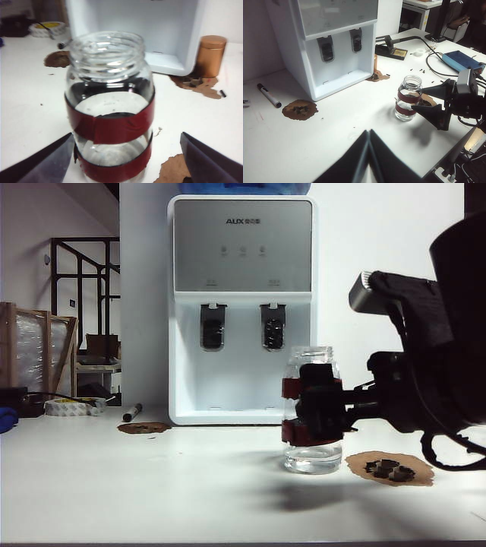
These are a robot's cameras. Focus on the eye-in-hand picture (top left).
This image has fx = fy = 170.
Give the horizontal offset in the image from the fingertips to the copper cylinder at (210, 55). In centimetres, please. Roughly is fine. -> 16 cm to the right.
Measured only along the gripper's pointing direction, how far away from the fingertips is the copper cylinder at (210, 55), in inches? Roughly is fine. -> 9 in.
